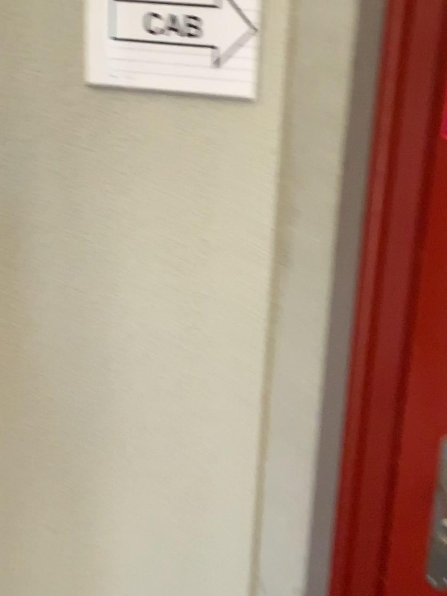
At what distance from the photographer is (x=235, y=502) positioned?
1.05m

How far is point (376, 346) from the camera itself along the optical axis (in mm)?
1016

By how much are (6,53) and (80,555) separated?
716 mm

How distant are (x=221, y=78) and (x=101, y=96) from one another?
159 millimetres

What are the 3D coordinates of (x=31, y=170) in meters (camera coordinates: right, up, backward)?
(-0.25, 0.17, -0.98)

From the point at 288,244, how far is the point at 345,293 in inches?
4.0

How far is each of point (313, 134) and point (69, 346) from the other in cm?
45

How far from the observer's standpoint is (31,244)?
101 centimetres

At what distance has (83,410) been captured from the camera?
42.1 inches

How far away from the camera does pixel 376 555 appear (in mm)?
1086

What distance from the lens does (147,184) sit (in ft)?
3.09

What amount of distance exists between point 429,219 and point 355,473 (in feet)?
1.21

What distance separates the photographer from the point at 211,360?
99 cm

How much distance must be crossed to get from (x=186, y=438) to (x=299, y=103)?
1.57ft

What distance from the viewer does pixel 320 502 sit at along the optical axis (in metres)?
1.02

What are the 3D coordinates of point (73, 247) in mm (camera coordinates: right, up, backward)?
(-197, 66, -997)

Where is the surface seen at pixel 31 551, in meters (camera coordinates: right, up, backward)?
(-0.29, -0.38, -1.17)

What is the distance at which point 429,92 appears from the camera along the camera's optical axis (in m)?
0.88
